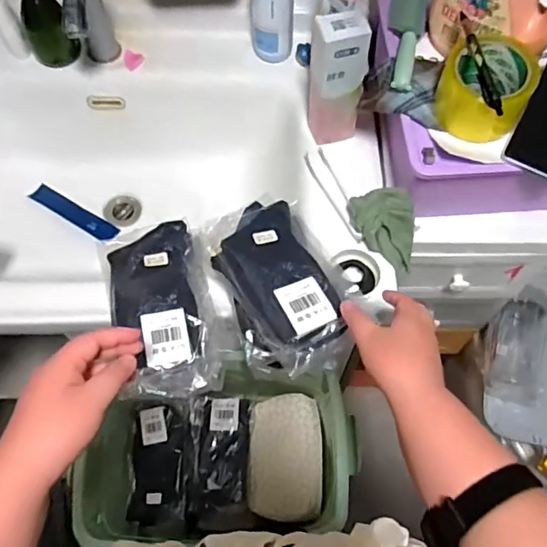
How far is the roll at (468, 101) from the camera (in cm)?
58.8
